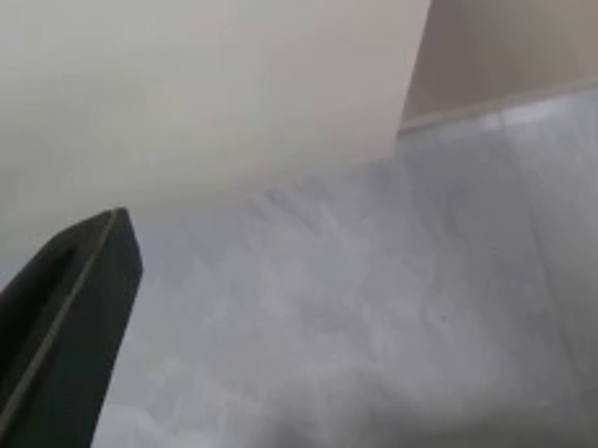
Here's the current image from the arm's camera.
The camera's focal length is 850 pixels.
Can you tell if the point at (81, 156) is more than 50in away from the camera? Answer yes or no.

No.

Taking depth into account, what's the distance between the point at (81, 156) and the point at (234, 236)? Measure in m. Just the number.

0.244

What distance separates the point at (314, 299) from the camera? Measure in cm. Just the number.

74.2

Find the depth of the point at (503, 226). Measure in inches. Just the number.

29.8

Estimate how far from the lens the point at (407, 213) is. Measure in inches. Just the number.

29.9

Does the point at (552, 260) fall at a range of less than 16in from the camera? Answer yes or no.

No.

